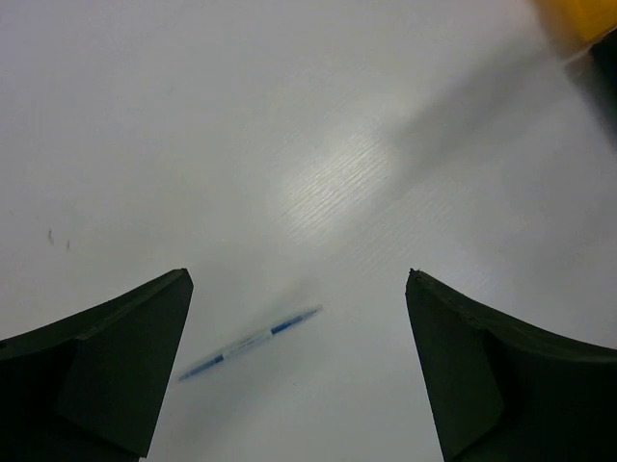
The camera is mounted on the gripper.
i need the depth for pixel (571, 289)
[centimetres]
Around 38.6 centimetres
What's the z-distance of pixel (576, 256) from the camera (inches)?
Around 15.3 inches
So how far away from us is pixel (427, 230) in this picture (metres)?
Around 0.370 metres
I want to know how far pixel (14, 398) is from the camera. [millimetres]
Around 63 millimetres
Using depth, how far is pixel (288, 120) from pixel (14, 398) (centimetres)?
Around 32.3 centimetres
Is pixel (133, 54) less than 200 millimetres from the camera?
No
